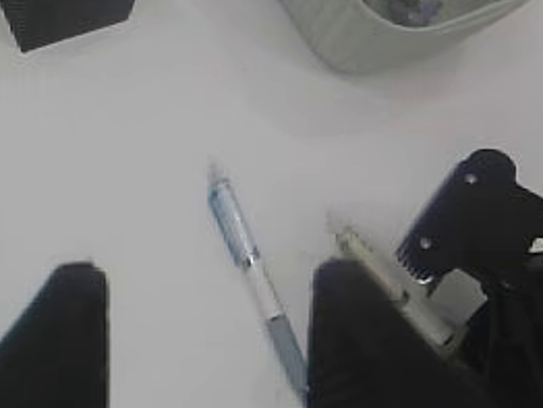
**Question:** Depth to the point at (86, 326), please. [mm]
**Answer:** ~102 millimeters.

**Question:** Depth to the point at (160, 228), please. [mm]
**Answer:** ~595 millimeters.

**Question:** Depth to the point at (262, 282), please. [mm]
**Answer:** ~596 millimeters.

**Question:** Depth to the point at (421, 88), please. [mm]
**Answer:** ~683 millimeters.

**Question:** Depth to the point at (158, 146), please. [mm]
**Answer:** ~612 millimeters.

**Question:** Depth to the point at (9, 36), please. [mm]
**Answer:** ~605 millimeters.

